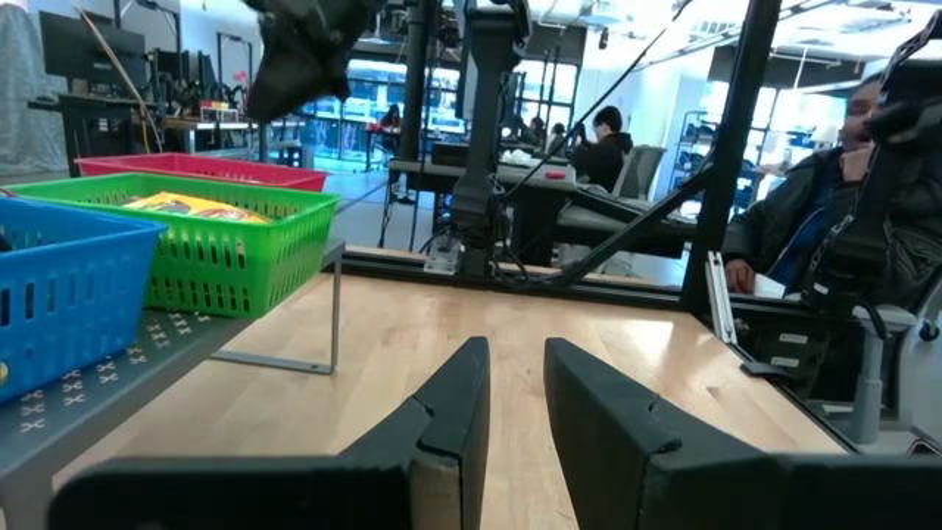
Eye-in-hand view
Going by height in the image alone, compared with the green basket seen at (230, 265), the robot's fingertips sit lower.
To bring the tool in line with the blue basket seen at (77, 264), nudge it left.
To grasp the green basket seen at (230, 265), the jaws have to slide left.
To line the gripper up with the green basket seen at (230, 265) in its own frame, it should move 140 mm left and 29 mm down.
